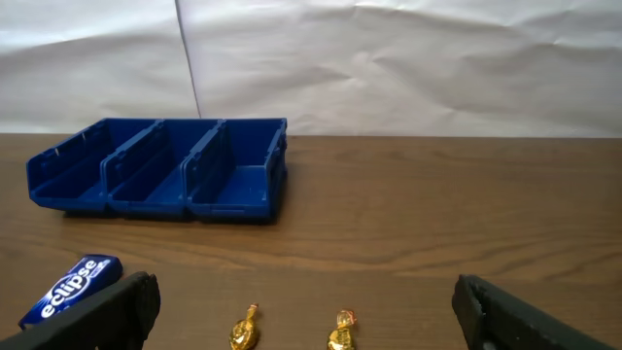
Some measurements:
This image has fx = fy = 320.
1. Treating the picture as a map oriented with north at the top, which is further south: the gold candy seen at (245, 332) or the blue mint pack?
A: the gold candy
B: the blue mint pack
A: the gold candy
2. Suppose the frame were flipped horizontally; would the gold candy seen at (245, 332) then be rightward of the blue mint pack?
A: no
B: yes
A: no
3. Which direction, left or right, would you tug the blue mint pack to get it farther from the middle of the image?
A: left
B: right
A: left
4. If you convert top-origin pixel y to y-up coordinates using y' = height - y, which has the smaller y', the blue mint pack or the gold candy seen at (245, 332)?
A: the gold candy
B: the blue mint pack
A: the gold candy
